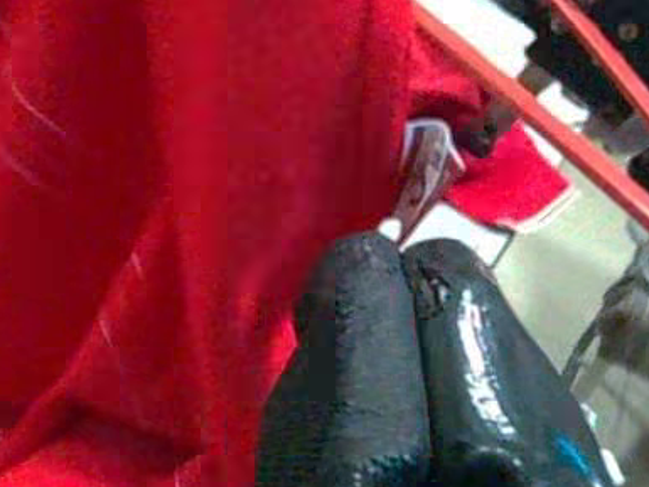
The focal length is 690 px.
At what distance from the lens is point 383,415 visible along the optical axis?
0.202ft

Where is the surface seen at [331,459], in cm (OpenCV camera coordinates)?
(0.1, 1.8, 5.8)

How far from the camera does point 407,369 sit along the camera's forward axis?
0.067m

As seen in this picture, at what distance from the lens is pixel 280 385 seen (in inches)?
2.78

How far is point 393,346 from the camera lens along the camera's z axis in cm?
6.8

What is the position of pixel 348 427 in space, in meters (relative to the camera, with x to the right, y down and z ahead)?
(0.002, 0.016, 0.060)

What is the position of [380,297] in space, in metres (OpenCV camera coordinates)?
(0.006, 0.006, 0.074)

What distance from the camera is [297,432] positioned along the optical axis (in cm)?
6.3

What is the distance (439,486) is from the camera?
61mm

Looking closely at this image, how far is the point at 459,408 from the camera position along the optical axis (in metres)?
0.063

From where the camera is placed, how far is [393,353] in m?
0.068

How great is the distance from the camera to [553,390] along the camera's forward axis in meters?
0.067
